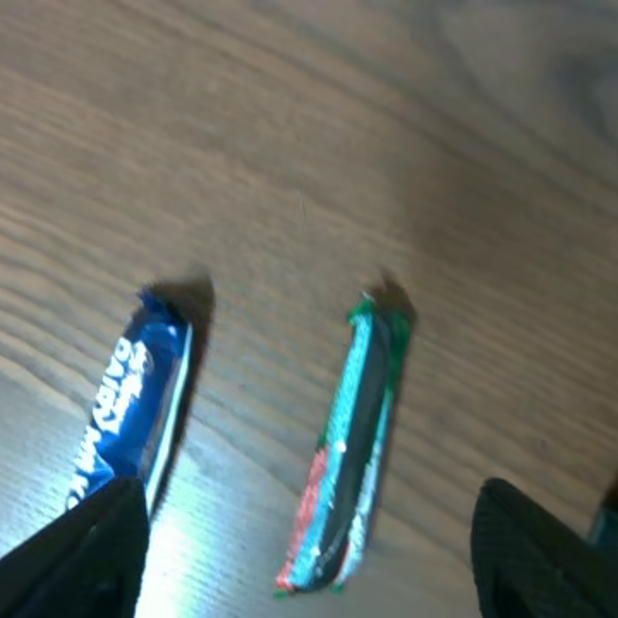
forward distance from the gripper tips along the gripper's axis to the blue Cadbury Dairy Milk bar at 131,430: 127 millimeters
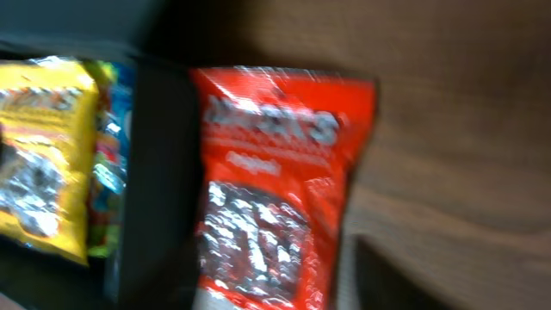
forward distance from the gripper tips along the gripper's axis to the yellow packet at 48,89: 152 millimeters
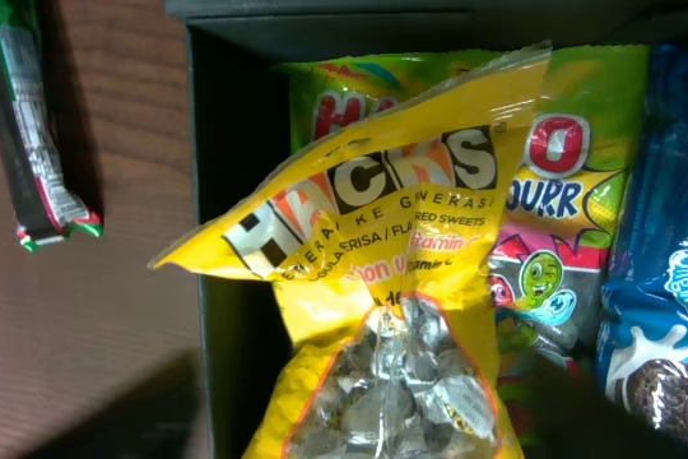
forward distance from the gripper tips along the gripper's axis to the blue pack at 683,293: 43 millimeters
